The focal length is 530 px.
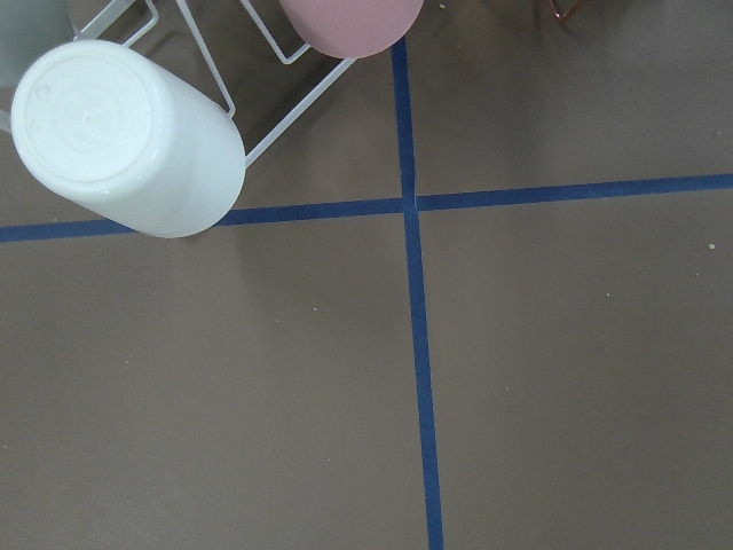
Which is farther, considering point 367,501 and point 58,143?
point 367,501

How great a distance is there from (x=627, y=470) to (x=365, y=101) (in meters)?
0.298

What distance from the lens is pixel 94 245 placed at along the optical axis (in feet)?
1.132

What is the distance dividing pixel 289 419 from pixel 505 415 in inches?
5.60

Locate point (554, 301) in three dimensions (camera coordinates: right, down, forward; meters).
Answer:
(0.123, 0.016, 0.350)

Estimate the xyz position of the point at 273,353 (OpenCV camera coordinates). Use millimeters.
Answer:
(-61, 49, 348)

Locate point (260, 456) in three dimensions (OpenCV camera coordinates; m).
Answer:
(-0.070, 0.117, 0.349)

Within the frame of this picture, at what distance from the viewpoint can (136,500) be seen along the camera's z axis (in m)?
0.348

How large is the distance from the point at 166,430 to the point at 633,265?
32.5 cm

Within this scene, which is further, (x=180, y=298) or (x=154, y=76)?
(x=180, y=298)

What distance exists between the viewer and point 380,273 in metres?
0.349

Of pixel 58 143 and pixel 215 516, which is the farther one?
pixel 215 516

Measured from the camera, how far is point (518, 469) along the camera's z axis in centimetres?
35.1

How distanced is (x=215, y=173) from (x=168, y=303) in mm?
144

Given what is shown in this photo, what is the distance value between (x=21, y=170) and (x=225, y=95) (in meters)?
0.141

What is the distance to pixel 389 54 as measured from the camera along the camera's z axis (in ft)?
1.139

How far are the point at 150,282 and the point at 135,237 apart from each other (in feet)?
0.100

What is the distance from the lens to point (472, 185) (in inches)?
13.73

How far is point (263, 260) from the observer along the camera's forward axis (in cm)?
34.7

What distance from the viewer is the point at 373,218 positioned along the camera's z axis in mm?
348

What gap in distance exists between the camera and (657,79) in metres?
0.350
